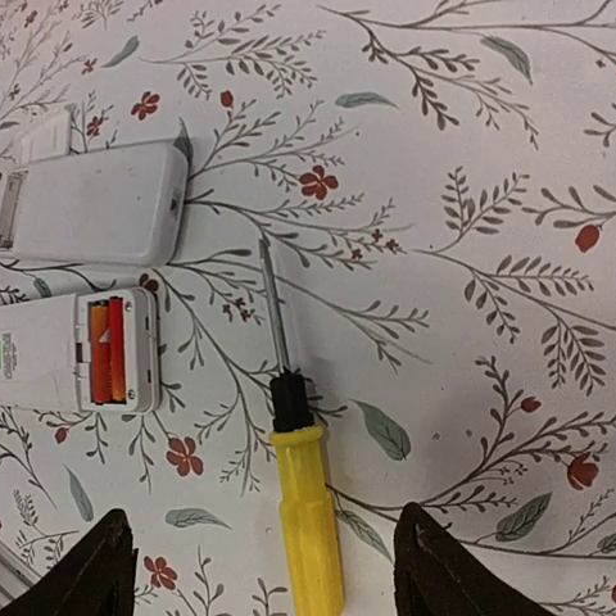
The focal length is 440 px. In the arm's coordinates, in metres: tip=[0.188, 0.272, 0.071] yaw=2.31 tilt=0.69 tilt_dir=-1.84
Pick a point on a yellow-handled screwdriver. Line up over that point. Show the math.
Yellow-handled screwdriver: pixel (308, 512)
Where the gripper would land: (323, 478)
Error right in the image ≈ -0.004 m
Error up in the image ≈ -0.011 m
Image right, in the arm's axes = (cos(yaw), sin(yaw)) = (cos(2.31), sin(2.31)) = (-0.674, 0.739)
Image up, in the arm's axes = (-sin(yaw), cos(yaw)) = (-0.739, -0.674)
Move = error right × image right + error up × image up = -0.004 × (-0.674, 0.739) + (-0.011) × (-0.739, -0.674) = (0.011, 0.004) m
New position = tip + move = (0.188, 0.272) + (0.011, 0.004) = (0.199, 0.276) m
Distance to move = √(0.011² + 0.004²) = 0.012 m
Lined up before the move (within 0.02 m)? 0.012 < 0.02, so yes
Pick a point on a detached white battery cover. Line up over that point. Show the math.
Detached white battery cover: pixel (103, 208)
Where the gripper would land: (323, 478)
Error right in the image ≈ -0.091 m
Error up in the image ≈ 0.108 m
Image right, in the arm's axes = (cos(yaw), sin(yaw)) = (cos(2.31), sin(2.31)) = (-0.674, 0.739)
Image up, in the arm's axes = (-sin(yaw), cos(yaw)) = (-0.739, -0.674)
Move = error right × image right + error up × image up = -0.091 × (-0.674, 0.739) + 0.108 × (-0.739, -0.674) = (-0.018, -0.140) m
New position = tip + move = (0.188, 0.272) + (-0.018, -0.140) = (0.170, 0.132) m
Distance to move = √((-0.018)² + (-0.140)²) = 0.141 m
Lined up before the move (within 0.02 m)? 0.141 ≥ 0.02, so no
